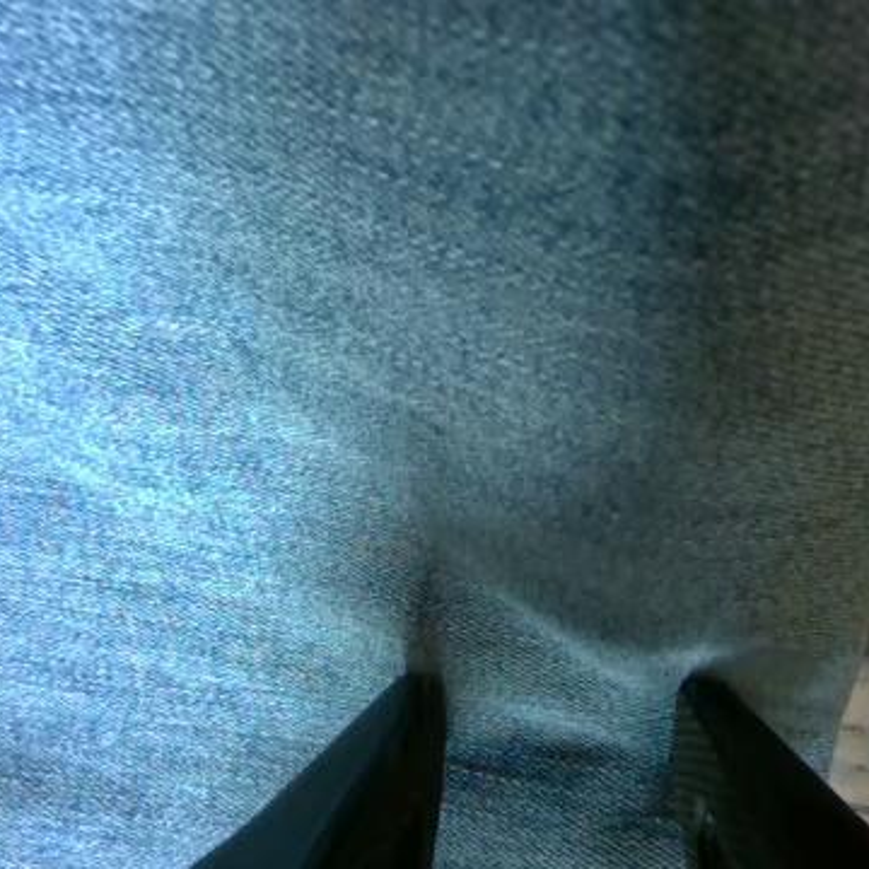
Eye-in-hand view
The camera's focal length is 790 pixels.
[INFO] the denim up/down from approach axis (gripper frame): up: 48 millimeters
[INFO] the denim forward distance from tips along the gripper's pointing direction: 6 millimeters
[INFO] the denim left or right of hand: left
